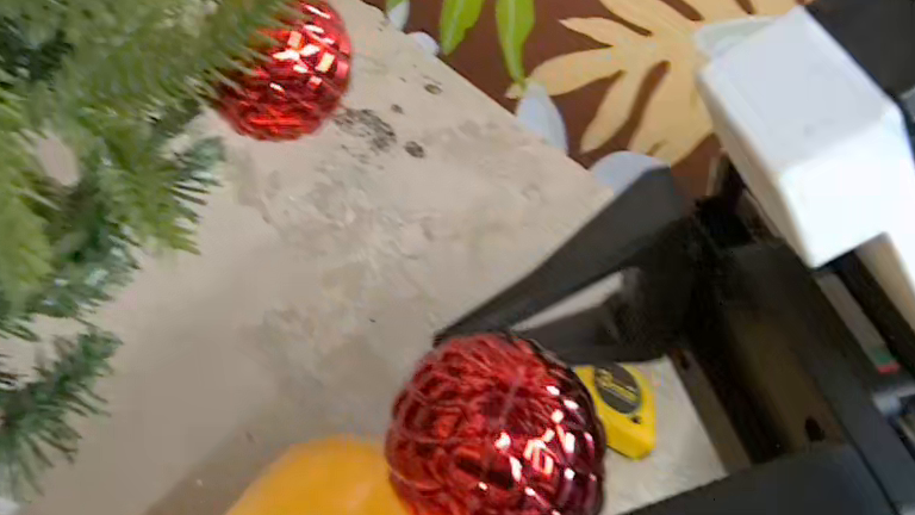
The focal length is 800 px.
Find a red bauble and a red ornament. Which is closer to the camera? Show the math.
Red bauble: pixel (279, 97), depth ≈ 27.8 cm
Red ornament: pixel (493, 440), depth ≈ 19.0 cm
Depths: 19.0 < 27.8
Answer: red ornament
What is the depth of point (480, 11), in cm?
81.0
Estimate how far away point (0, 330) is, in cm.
20.7
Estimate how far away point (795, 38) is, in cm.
13.7
